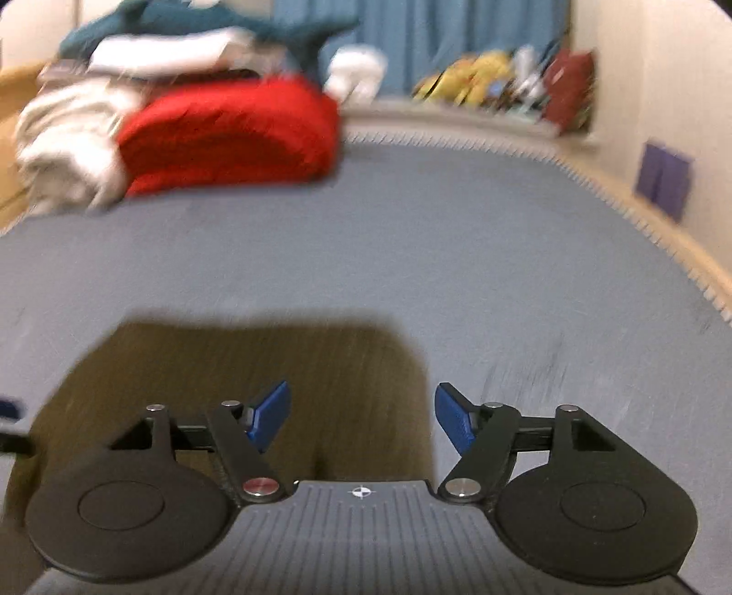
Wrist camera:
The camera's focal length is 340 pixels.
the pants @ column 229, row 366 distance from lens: 243 millimeters
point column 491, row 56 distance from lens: 1051 millimeters
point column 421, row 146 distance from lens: 1073 millimeters
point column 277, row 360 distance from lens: 242 millimeters
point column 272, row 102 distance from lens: 636 millimeters
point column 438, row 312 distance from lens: 387 millimeters
